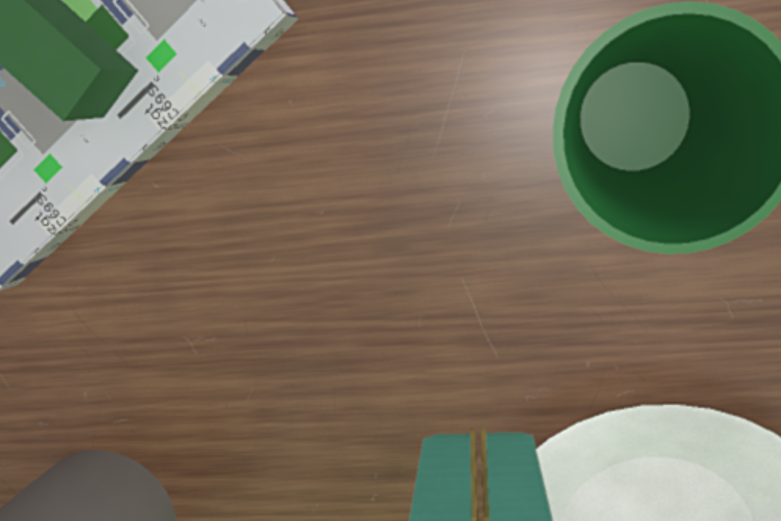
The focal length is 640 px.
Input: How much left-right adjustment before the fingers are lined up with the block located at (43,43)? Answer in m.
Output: Left 0.159m.
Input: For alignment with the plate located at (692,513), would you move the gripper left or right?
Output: Right.
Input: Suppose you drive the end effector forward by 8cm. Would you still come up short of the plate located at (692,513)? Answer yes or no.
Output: Yes.
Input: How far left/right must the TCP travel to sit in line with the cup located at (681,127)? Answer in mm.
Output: Right 86mm.
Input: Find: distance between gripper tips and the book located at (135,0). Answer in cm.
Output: About 24.5cm.
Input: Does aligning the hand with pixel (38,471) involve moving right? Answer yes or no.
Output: No.
